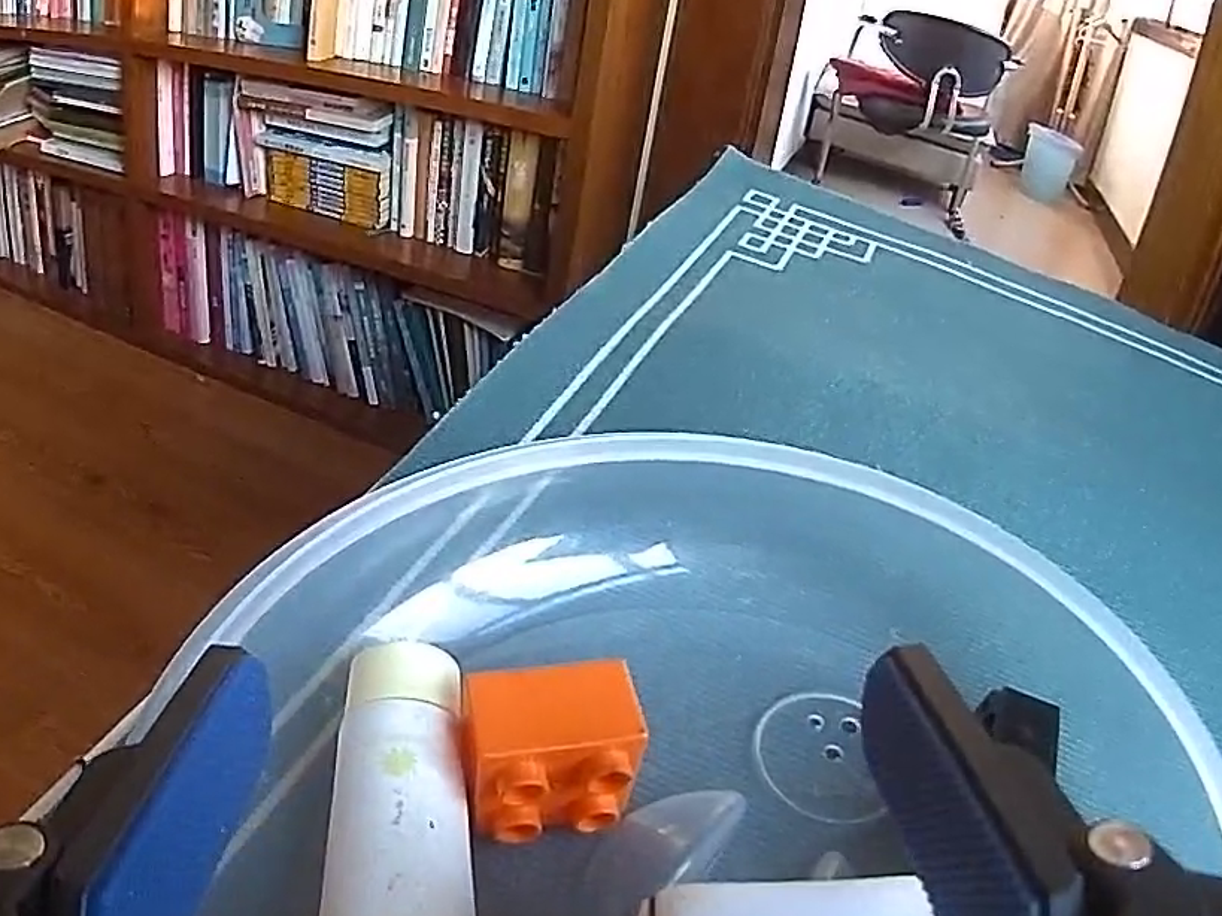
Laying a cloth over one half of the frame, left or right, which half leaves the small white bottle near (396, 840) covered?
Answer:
Left.
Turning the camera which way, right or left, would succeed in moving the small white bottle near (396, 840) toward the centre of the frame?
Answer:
Left.
